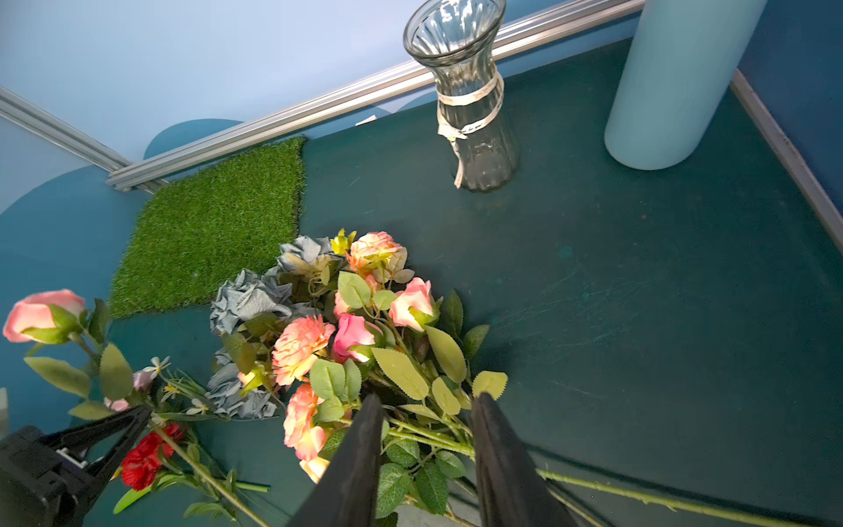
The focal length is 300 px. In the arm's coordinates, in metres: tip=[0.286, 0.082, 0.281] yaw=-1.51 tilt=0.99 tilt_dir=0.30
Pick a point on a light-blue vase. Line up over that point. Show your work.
Light-blue vase: pixel (692, 37)
Where the gripper would land: (510, 419)
Offset right in the image ≈ 0.191 m
Offset up in the image ≈ 0.256 m
Image right, in the arm's axes = (cos(yaw), sin(yaw)) = (cos(-1.51), sin(-1.51)) = (0.061, -0.998)
Image up, in the arm's axes = (-sin(yaw), cos(yaw)) = (0.998, 0.061)
Move = offset right · image right + offset up · image up = 0.191 · (0.061, -0.998) + 0.256 · (0.998, 0.061) = (0.267, -0.175) m
New position = tip + move = (0.286, 0.082) + (0.267, -0.175) = (0.553, -0.093) m
Length of the move = √(0.267² + (-0.175)²) = 0.319 m
Already lined up (within 0.02 m)? 0.319 ≥ 0.02, so no
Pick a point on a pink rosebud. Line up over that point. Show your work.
Pink rosebud: pixel (352, 333)
Where the gripper would land: (510, 419)
Offset right in the image ≈ -0.158 m
Offset up in the image ≈ 0.080 m
Image right, in the arm's axes = (cos(yaw), sin(yaw)) = (cos(-1.51), sin(-1.51)) = (0.061, -0.998)
Image up, in the arm's axes = (-sin(yaw), cos(yaw)) = (0.998, 0.061)
Move = offset right · image right + offset up · image up = -0.158 · (0.061, -0.998) + 0.080 · (0.998, 0.061) = (0.070, 0.163) m
New position = tip + move = (0.286, 0.082) + (0.070, 0.163) = (0.356, 0.245) m
Length of the move = √(0.070² + 0.163²) = 0.177 m
Already lined up (within 0.02 m)? 0.177 ≥ 0.02, so no
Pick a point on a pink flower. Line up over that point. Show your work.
Pink flower: pixel (305, 335)
Where the gripper would land: (510, 419)
Offset right in the image ≈ -0.199 m
Offset up in the image ≈ 0.074 m
Image right, in the arm's axes = (cos(yaw), sin(yaw)) = (cos(-1.51), sin(-1.51)) = (0.061, -0.998)
Image up, in the arm's axes = (-sin(yaw), cos(yaw)) = (0.998, 0.061)
Move = offset right · image right + offset up · image up = -0.199 · (0.061, -0.998) + 0.074 · (0.998, 0.061) = (0.062, 0.203) m
New position = tip + move = (0.286, 0.082) + (0.062, 0.203) = (0.348, 0.285) m
Length of the move = √(0.062² + 0.203²) = 0.212 m
Already lined up (within 0.02 m)? 0.212 ≥ 0.02, so no
